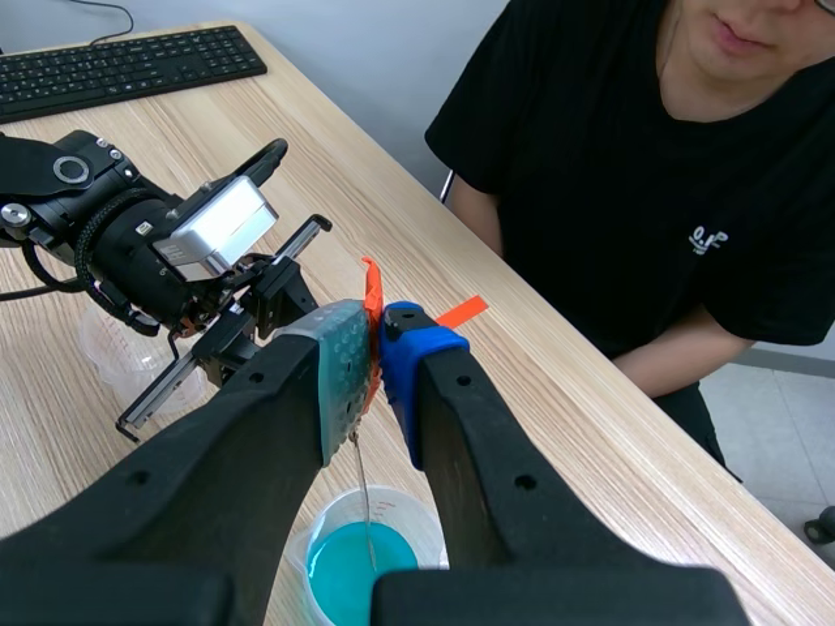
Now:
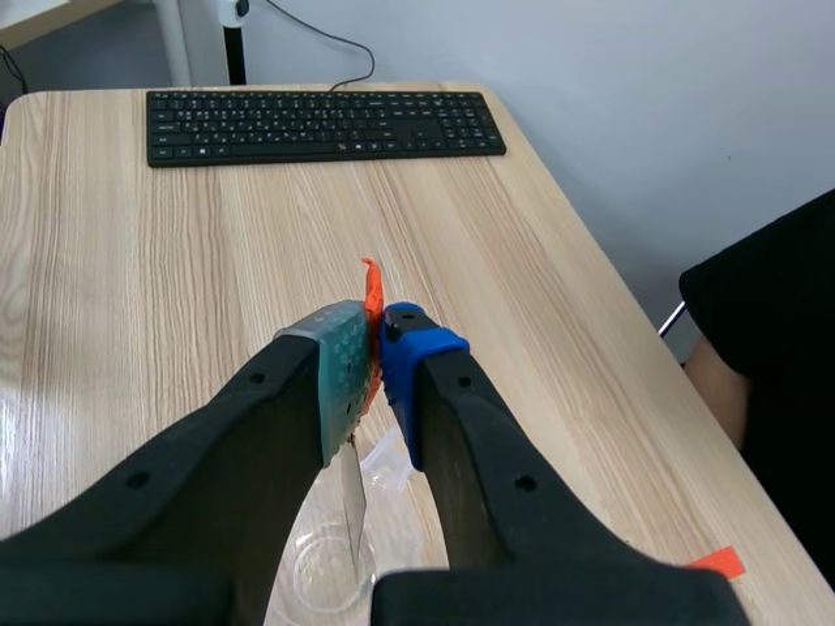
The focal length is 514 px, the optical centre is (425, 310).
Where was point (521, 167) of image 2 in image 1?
[283, 80]
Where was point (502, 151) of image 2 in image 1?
[264, 70]
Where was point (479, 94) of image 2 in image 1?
[233, 27]
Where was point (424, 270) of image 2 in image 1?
[211, 171]
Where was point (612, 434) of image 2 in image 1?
[383, 250]
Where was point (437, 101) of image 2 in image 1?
[195, 38]
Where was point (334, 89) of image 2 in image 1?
[94, 43]
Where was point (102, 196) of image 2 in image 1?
out of view
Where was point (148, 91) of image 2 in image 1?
out of view
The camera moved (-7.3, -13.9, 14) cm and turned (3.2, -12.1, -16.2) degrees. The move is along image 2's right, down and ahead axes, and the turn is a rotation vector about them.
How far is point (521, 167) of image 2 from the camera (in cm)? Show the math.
In image 1: (283, 80)
Lens distortion: small
Without the rotation = (283, 80) rotated by (-3.2, 12.1, 16.2) degrees = (457, 104)
Disparity in x = 457 - 521 = -64 px
Pixels from centre = 457 - 425 = 32 px
Depth = (focal length * move right - pixels from centre * move ahead) / disparity = (514 * (-7.3) - 32 * 14) / (-64) = (-3752.2 - 448) / (-64) = -4200.2 / (-64) = 65.6 cm
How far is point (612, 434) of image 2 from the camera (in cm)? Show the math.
In image 1: (383, 250)
Lens distortion: small
Without the rotation = (383, 250) rotated by (-3.2, 12.1, 16.2) degrees = (505, 284)
Disparity in y = 284 - 434 = -150 px
Pixels from centre = 284 - 310 = -26 px
Depth = (focal length * move down - pixels from centre * move ahead) / disparity = (514 * (-13.9) - (-26) * 14) / (-150) = (-7144.6 - (-364)) / (-150) = -6780.6 / (-150) = 45.2 cm
